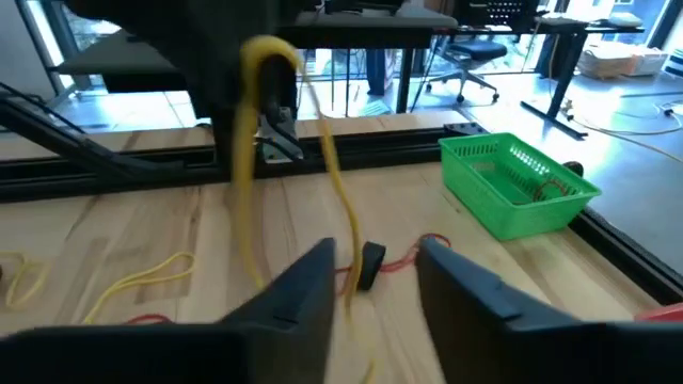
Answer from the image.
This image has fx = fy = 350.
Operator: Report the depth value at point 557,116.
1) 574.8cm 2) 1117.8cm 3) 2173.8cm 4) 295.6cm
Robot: 4
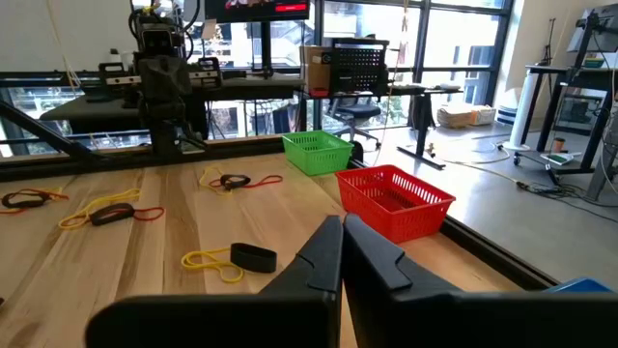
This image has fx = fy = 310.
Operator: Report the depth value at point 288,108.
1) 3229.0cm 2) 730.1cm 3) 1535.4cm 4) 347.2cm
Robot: 4
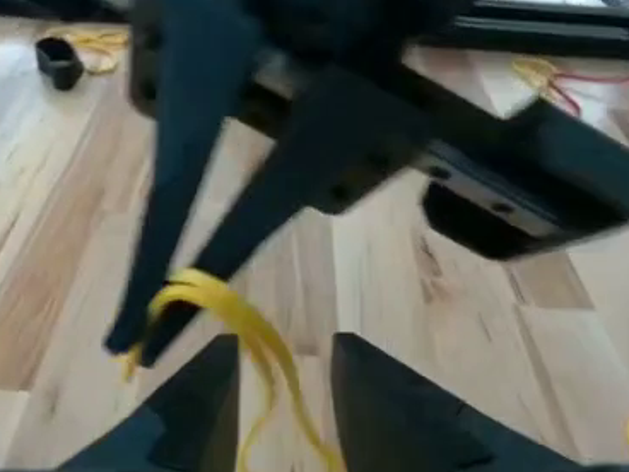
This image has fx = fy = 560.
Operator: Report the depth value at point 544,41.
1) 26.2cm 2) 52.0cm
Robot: 2
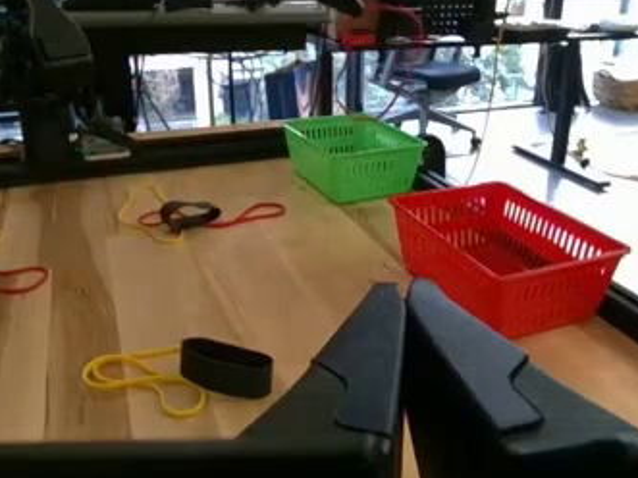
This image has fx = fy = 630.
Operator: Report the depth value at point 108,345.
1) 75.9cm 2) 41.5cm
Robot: 2
